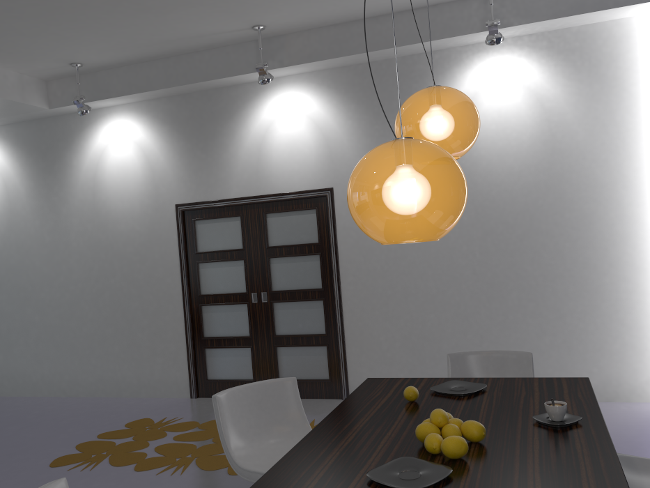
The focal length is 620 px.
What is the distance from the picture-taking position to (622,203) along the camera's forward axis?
518 cm

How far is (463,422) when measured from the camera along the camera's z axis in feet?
8.15

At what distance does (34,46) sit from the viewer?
554 cm

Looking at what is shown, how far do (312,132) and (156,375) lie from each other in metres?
3.10

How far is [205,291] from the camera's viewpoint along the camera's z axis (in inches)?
256

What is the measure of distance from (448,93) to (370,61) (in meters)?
3.48

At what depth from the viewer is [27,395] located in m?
7.25

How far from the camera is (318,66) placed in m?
5.84

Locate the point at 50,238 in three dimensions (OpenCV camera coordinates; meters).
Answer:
(-3.15, -0.06, 7.07)

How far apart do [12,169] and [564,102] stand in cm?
604

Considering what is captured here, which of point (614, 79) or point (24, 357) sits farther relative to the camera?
point (24, 357)

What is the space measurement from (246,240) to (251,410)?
3146mm

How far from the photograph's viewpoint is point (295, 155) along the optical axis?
609 centimetres

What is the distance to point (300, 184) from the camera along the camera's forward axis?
19.9ft

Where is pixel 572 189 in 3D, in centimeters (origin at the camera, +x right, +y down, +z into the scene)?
(212, -46, 530)

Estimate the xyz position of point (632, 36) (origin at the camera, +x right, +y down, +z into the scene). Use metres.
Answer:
(2.54, -1.71, 5.11)

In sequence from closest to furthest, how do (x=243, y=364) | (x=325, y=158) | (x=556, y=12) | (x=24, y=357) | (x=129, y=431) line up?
(x=556, y=12) → (x=129, y=431) → (x=325, y=158) → (x=243, y=364) → (x=24, y=357)

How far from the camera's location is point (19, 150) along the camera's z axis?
7180 millimetres

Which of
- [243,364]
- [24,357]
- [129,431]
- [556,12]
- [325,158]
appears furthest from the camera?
[24,357]

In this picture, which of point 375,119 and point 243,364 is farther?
point 243,364

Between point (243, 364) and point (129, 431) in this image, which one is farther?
point (243, 364)

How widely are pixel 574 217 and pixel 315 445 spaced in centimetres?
380

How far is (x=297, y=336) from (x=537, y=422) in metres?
3.91
